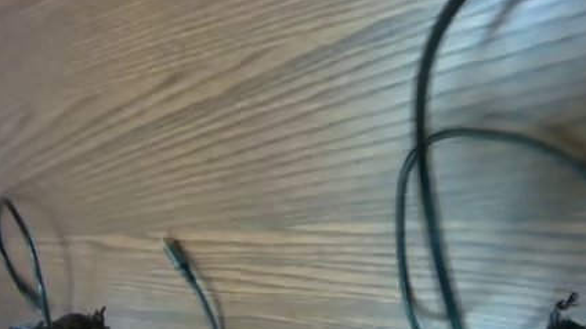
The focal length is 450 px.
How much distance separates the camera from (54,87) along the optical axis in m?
0.40

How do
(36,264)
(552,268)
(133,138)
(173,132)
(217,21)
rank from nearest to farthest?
(552,268) < (217,21) < (173,132) < (133,138) < (36,264)

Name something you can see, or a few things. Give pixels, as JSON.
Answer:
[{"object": "short cable", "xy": [208, 315]}]

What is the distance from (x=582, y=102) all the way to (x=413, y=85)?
0.278 feet

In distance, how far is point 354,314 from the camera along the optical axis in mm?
300

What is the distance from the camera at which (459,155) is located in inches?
9.60

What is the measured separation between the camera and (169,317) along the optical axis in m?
0.39

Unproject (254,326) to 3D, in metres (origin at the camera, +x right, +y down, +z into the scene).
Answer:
(-0.029, 0.126, 0.347)

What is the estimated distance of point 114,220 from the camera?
39.9 cm

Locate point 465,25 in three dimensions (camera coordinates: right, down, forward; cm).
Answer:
(9.0, -7.3, 22.9)

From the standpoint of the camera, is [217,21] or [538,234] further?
[217,21]

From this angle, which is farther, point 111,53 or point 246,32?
point 111,53

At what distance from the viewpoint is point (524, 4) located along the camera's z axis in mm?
214

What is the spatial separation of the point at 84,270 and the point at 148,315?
8.2 cm

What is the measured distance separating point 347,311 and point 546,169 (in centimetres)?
15.7

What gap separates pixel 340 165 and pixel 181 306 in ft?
0.65

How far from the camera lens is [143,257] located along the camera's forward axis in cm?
39.2

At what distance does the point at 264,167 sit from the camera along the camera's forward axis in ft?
1.02
